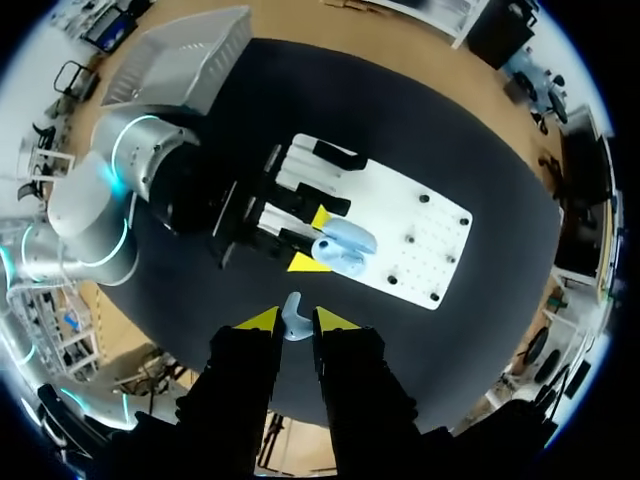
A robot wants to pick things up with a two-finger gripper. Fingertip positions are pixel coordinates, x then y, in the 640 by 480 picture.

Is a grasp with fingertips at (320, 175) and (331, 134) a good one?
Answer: Yes

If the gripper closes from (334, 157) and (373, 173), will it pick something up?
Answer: No

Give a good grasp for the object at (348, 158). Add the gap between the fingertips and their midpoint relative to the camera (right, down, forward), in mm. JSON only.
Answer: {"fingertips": [[333, 173], [344, 145]], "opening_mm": 42, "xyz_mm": [42, -96, 262]}

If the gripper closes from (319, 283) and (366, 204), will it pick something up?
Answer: Yes

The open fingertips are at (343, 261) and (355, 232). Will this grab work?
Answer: No

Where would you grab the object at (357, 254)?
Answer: [[308, 228], [375, 260]]

